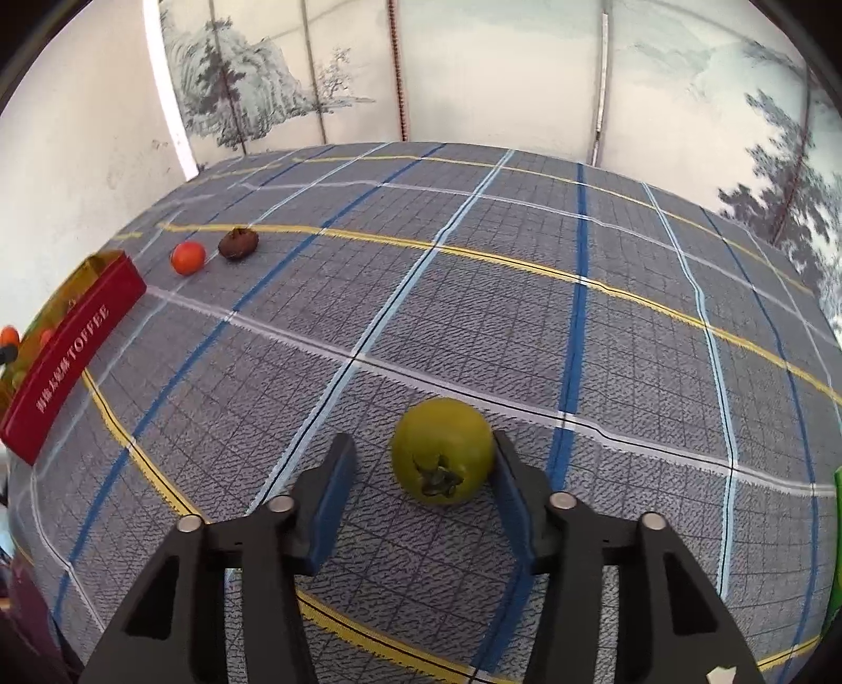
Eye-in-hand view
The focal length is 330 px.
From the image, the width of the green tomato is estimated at 3.5 cm.
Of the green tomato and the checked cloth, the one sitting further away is the checked cloth.
